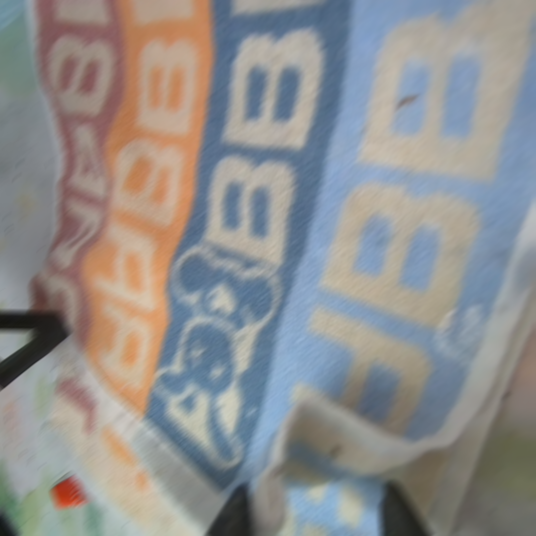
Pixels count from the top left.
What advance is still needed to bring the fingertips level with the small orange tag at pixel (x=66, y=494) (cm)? 10 centimeters
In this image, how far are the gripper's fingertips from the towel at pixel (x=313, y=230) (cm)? 8 centimeters
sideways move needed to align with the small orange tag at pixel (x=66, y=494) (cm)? left: 18 centimeters
